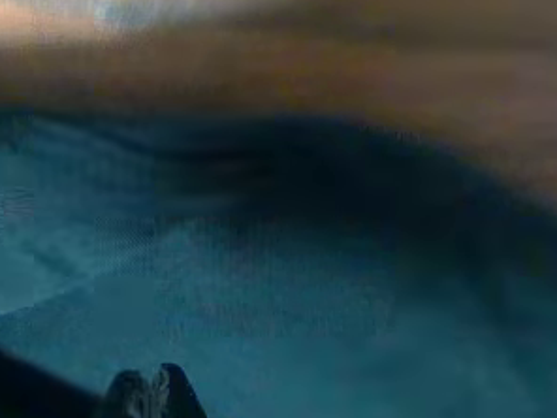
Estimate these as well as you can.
- What's the range from the camera to the surface at (x=207, y=166)? Reply in plain English.
- In camera coordinates, the surface at (x=207, y=166) has a depth of 0.114 metres.
- What's the range from the camera to the surface at (x=381, y=2)? Reply in plain English.
- In camera coordinates, the surface at (x=381, y=2) has a depth of 0.104 metres.
- What's the range from the camera to the surface at (x=87, y=258)? Reply in plain English.
- In camera coordinates, the surface at (x=87, y=258) has a depth of 0.118 metres.
- What's the range from the camera to the surface at (x=271, y=81)? Reply in plain English.
- In camera coordinates, the surface at (x=271, y=81) has a depth of 0.109 metres.
- What's the range from the camera to the surface at (x=364, y=196)? Reply in plain English.
- In camera coordinates, the surface at (x=364, y=196) has a depth of 0.115 metres.
- What's the range from the camera to the surface at (x=0, y=53)? Reply in plain English.
- In camera coordinates, the surface at (x=0, y=53) has a depth of 0.108 metres.
- Check whether the distance from the camera to the surface at (x=527, y=255) exceeds 0.057 metres.
- yep
